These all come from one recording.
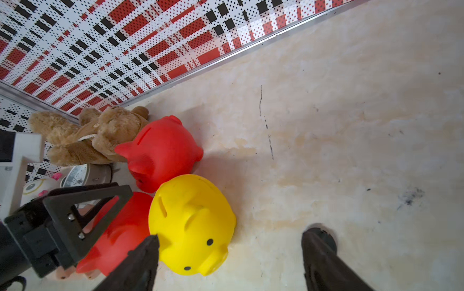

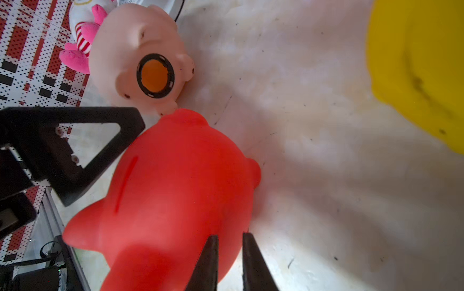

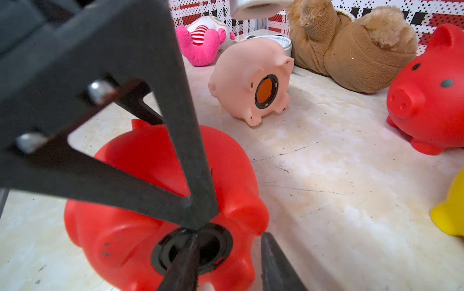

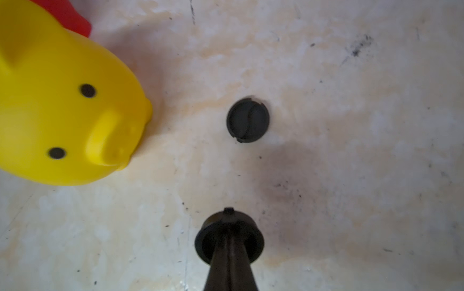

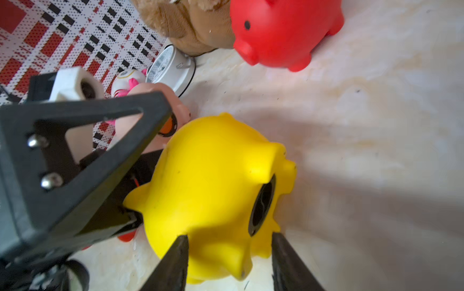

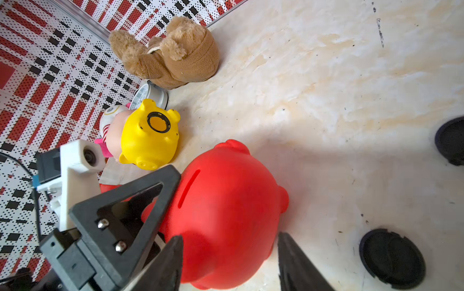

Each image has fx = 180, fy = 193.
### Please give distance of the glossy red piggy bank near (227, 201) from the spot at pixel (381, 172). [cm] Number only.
14.0

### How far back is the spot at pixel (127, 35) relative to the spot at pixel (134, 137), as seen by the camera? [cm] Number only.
14.4

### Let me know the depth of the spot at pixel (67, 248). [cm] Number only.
12.6

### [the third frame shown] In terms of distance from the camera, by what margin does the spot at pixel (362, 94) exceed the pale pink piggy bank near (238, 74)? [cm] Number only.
10.2

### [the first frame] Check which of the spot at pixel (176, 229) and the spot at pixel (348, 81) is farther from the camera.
spot at pixel (348, 81)

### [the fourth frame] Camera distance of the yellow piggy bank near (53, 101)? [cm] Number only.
9.1

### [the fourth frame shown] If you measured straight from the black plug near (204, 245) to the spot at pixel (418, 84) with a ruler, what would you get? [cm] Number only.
18.4

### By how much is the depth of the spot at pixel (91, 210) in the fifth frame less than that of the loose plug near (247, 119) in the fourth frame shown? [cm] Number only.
6.5

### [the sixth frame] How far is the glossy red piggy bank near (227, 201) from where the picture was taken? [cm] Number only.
12.4

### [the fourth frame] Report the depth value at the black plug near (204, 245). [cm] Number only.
9.7

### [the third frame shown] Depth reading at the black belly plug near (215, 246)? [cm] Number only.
9.7

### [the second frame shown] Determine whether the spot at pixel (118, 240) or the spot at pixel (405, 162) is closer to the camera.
spot at pixel (118, 240)

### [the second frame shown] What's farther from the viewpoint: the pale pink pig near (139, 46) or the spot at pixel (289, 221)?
pale pink pig near (139, 46)

